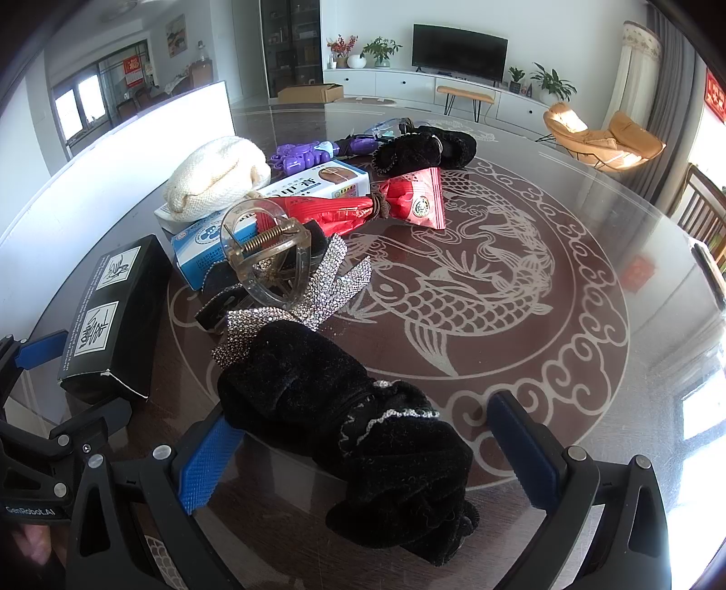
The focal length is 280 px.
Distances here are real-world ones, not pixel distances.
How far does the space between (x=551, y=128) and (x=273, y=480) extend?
2.037 meters

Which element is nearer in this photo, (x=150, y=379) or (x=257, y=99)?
(x=150, y=379)

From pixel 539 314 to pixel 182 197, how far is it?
0.215 meters

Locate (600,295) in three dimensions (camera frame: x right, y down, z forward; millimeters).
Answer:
(171, -12, 152)

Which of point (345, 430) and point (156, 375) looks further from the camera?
point (156, 375)

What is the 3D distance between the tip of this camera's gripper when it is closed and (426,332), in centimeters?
3.9

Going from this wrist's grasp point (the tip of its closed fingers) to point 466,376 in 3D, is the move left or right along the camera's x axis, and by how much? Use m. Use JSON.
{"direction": "right", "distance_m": 0.045}

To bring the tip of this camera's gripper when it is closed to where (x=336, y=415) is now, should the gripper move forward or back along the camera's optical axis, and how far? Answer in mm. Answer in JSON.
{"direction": "back", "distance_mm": 50}

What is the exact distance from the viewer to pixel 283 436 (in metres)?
0.084

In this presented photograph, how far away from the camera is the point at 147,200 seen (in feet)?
0.787

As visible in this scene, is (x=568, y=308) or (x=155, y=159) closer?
(x=568, y=308)

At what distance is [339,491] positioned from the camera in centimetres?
9.3

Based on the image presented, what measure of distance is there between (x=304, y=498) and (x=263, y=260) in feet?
0.313

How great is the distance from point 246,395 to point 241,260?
0.051 metres

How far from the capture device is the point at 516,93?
167.2 cm

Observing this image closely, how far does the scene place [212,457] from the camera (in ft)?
0.239

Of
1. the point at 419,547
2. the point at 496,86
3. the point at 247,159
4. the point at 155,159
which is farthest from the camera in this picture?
the point at 496,86

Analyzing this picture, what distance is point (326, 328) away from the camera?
0.137 metres

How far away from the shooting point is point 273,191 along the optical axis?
17.4cm

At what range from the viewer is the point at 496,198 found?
0.708 feet

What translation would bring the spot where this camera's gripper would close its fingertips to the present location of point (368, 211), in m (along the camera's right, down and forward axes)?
(-0.001, -0.096, 0.029)

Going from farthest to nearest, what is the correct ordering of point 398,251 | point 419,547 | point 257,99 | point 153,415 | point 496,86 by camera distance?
point 257,99
point 496,86
point 398,251
point 153,415
point 419,547

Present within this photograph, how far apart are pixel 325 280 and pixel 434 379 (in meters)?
0.065

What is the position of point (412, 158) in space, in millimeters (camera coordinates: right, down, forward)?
(36, -125, 202)

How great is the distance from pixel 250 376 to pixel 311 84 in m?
3.227

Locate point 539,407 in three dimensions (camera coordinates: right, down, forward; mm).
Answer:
(82, 46, 110)

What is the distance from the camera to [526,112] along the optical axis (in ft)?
5.683
